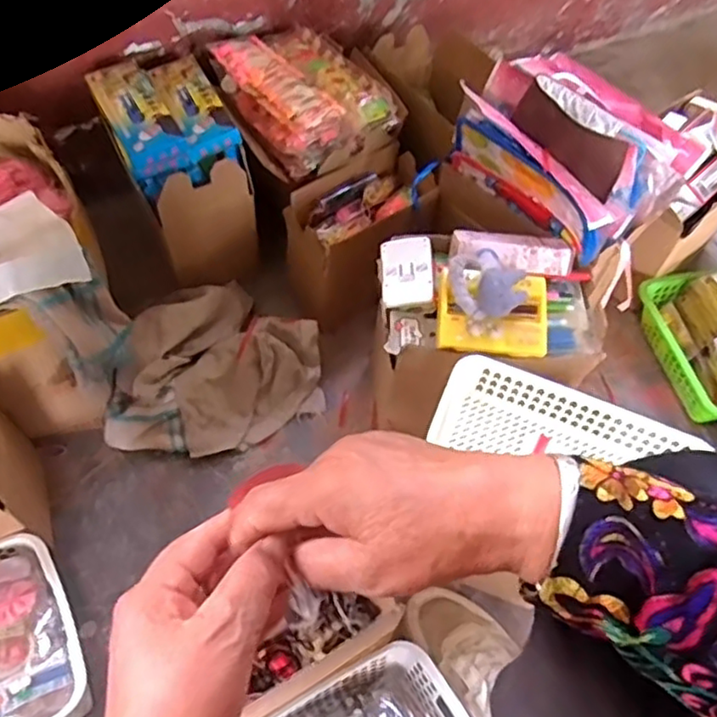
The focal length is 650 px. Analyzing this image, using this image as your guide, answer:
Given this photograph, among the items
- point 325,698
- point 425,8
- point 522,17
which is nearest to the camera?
point 325,698

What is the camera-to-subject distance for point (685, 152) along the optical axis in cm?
78.3

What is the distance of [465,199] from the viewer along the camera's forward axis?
0.90 m

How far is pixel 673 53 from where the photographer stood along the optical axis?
5.403ft

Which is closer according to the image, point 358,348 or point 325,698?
point 325,698

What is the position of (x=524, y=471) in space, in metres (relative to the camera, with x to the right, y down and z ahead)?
(0.070, 0.047, 0.275)

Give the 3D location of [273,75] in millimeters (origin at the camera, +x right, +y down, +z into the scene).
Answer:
(-118, -391, 901)

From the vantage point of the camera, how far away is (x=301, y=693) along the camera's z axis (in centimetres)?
63.7

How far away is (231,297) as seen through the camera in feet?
3.02

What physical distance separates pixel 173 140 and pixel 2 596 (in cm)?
53.8

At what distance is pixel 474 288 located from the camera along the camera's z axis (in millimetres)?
688

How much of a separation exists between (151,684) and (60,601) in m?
0.47

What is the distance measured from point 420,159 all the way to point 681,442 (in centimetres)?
56.1

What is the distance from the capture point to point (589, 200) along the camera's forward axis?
0.71 meters

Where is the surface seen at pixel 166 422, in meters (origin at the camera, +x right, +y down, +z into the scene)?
(-0.243, 0.081, 0.828)

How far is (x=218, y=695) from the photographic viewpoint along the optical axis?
243 mm

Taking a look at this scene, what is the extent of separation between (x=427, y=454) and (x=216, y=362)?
60.8 cm

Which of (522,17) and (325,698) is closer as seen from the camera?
(325,698)

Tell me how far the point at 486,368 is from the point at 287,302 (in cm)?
39.4

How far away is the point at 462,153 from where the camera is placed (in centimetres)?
81.1

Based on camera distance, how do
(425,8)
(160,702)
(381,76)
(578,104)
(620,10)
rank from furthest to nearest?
1. (620,10)
2. (425,8)
3. (381,76)
4. (578,104)
5. (160,702)

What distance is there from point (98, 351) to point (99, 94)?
35.6 cm

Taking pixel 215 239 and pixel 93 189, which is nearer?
pixel 215 239
